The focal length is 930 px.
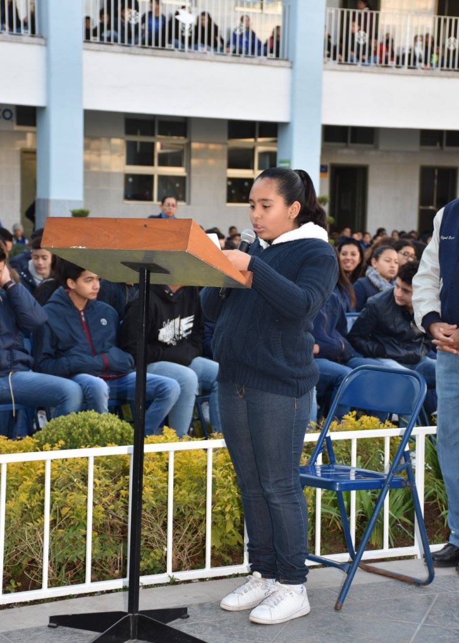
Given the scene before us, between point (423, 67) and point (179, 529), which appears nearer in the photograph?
point (179, 529)

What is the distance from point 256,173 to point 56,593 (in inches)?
727

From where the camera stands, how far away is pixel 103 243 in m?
3.10

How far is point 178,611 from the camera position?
376 cm

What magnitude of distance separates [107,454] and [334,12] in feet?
58.0

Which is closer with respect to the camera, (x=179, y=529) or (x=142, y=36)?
(x=179, y=529)

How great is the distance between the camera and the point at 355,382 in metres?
4.50

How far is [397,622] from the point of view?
12.5ft

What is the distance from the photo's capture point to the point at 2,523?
3910mm

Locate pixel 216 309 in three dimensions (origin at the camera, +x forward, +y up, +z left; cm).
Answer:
(383, 5, 5)

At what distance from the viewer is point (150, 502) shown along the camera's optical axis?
169 inches

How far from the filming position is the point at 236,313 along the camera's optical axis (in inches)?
145

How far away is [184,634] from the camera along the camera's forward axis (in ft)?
11.4

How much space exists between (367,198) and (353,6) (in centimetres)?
461

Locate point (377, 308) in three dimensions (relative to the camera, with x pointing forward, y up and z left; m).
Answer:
(7.15, 0.10, -1.13)

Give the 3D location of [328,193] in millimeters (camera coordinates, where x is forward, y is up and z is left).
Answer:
(23203, 3191, -2457)

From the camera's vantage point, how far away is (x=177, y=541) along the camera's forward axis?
14.4 ft

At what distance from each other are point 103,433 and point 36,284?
3.40 metres

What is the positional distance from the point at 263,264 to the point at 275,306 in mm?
170

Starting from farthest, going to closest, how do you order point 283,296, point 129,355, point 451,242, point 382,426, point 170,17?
point 170,17 → point 129,355 → point 382,426 → point 451,242 → point 283,296

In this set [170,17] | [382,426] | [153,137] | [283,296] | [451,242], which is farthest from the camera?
[153,137]

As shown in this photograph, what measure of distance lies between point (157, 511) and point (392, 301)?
3389mm

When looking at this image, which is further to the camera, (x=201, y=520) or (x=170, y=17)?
(x=170, y=17)
